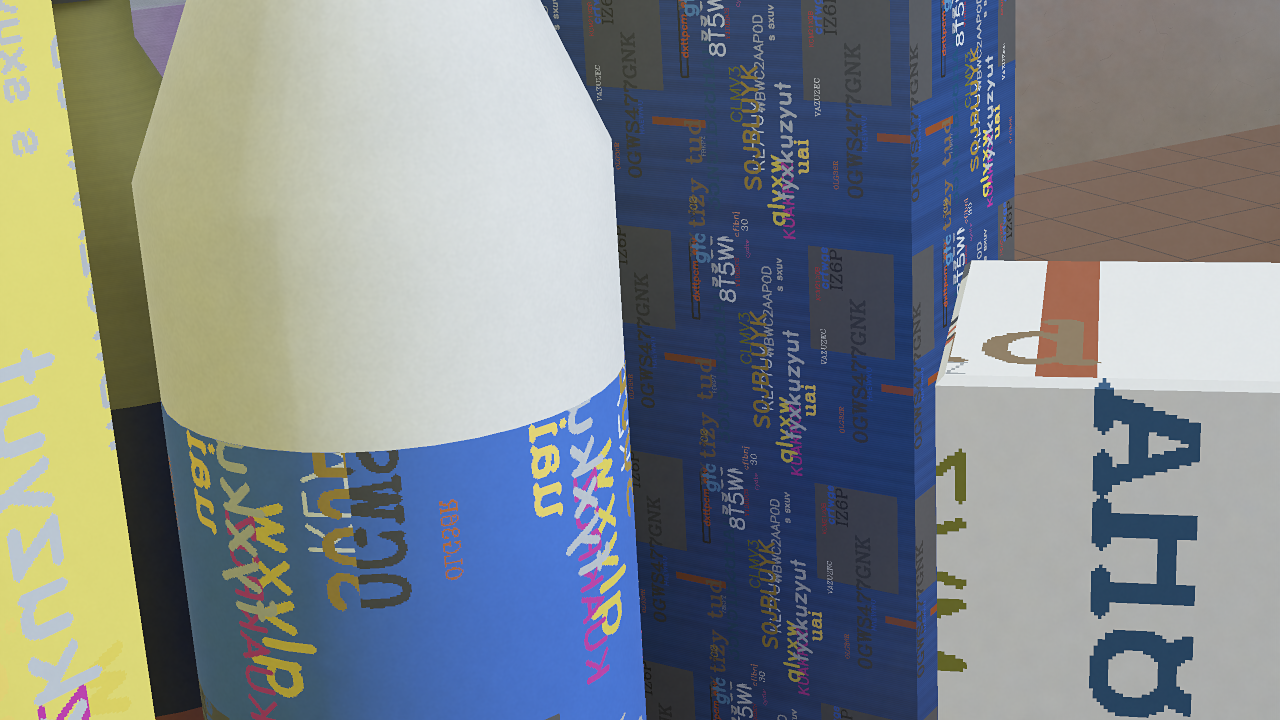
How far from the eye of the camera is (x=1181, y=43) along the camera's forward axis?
2825 millimetres

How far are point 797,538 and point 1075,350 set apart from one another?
0.764ft

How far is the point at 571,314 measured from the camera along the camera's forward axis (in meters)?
0.309

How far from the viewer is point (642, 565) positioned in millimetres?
446

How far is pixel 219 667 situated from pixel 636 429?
133 millimetres

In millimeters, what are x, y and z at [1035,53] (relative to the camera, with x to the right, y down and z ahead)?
(565, -438, 2898)

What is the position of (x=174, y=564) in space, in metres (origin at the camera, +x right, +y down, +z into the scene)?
(-0.092, 0.040, 0.399)

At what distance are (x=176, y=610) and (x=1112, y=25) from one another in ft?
8.575

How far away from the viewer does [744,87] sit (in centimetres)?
39.6

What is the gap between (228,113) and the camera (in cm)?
29.4

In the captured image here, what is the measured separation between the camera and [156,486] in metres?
0.393

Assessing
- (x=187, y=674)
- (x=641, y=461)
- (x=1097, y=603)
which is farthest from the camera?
(x=641, y=461)

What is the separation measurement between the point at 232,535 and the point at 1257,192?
806 mm

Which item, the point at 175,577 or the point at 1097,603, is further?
the point at 175,577

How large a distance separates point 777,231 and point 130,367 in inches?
5.04

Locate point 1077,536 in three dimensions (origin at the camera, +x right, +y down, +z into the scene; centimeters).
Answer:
(4.1, 1.6, 18.9)

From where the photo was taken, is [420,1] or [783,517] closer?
[420,1]

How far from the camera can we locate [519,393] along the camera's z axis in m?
0.304

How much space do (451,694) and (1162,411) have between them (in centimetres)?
15.8

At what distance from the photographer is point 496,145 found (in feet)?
0.970

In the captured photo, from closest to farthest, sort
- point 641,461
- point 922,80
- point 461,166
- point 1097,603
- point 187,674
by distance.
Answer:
1. point 1097,603
2. point 461,166
3. point 922,80
4. point 187,674
5. point 641,461

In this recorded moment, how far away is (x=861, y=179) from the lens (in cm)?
38.8

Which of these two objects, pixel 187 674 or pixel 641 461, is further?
pixel 641 461
